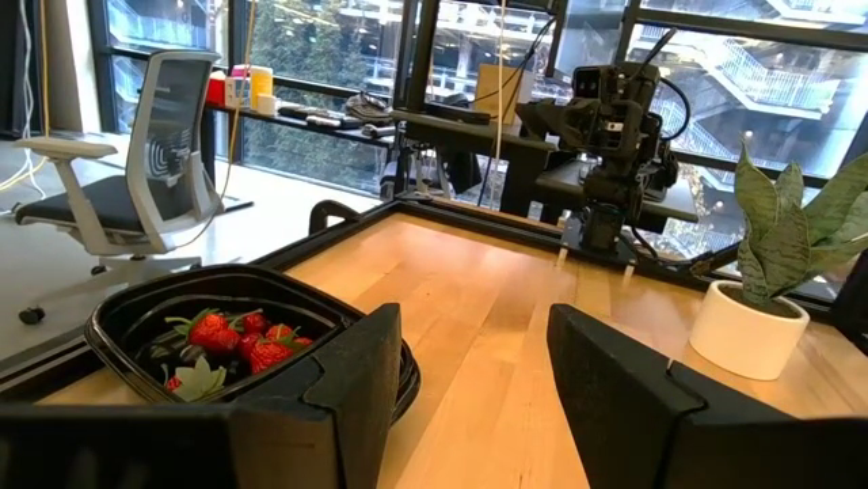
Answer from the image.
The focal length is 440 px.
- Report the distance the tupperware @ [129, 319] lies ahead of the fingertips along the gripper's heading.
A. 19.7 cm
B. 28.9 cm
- A.
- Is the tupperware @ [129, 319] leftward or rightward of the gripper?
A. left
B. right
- A.
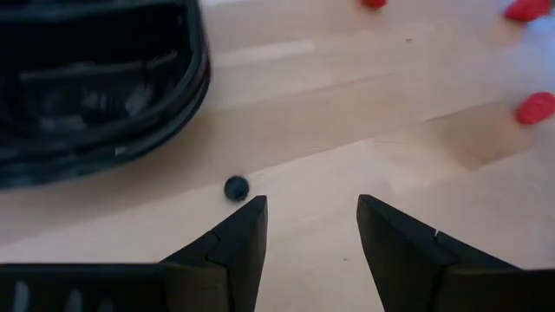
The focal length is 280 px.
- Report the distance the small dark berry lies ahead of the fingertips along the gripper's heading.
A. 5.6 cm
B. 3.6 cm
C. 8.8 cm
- A.
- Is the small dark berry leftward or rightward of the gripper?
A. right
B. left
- B.
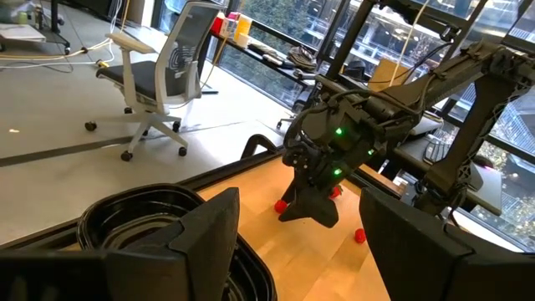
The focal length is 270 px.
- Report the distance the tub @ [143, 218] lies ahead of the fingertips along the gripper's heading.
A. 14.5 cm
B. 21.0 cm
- B.
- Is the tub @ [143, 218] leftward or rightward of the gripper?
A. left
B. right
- A.
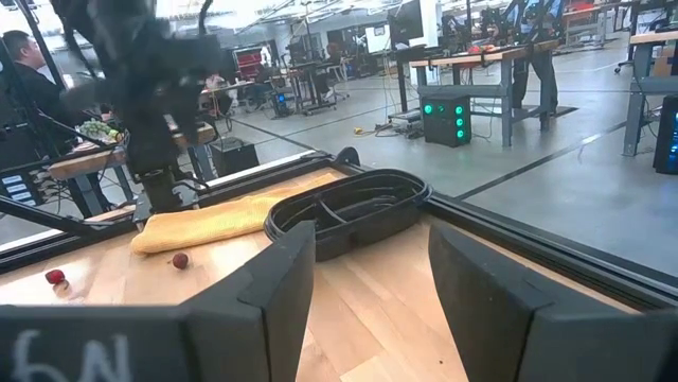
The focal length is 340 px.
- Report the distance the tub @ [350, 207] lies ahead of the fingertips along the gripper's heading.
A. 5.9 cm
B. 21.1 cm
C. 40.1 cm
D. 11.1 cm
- C.
